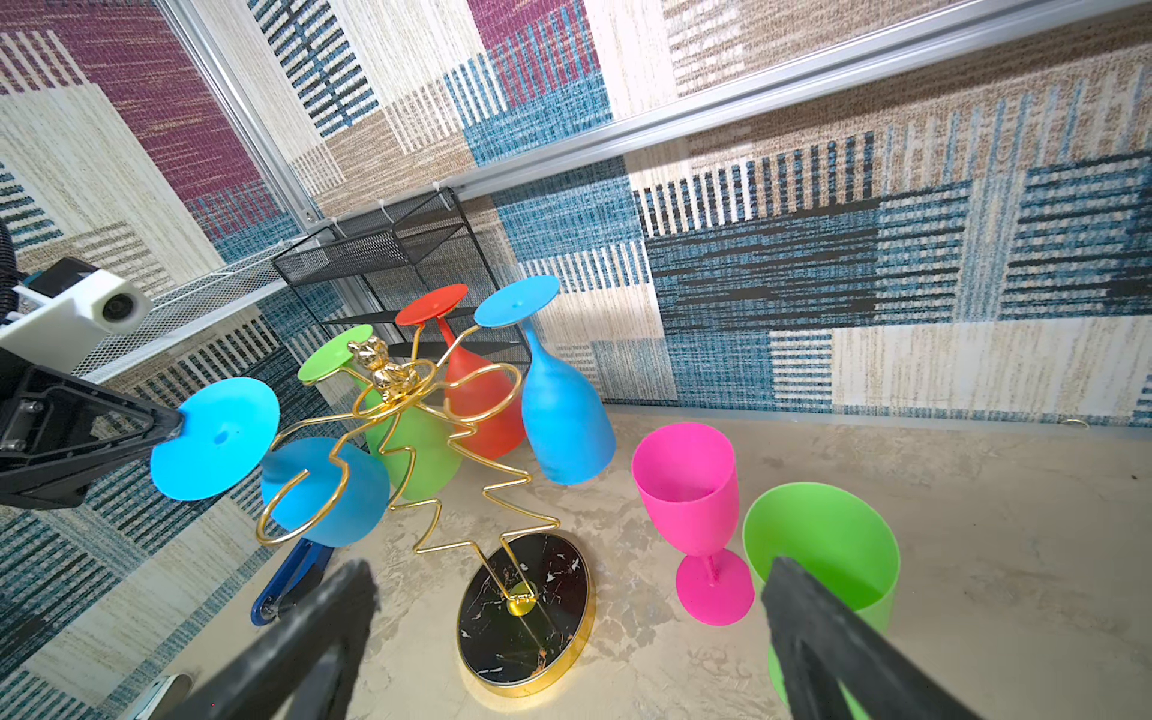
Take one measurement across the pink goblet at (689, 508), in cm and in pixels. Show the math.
Real size ≈ 18.6 cm
Opposite edges: (677, 424), (706, 623)
Apparent size = sqrt((706 - 677)^2 + (623 - 424)^2) = 201 px
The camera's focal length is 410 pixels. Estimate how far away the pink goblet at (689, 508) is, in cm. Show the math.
Depth = focal length * real size / apparent size = 410 * 18.6 / 201 = 37.9 cm
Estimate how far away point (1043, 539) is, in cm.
35.0
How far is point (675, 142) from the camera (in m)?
0.460
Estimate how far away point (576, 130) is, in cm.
49.5
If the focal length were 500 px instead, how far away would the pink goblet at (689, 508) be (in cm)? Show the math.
Depth = focal length * real size / apparent size = 500 * 18.6 / 201 = 46.3 cm
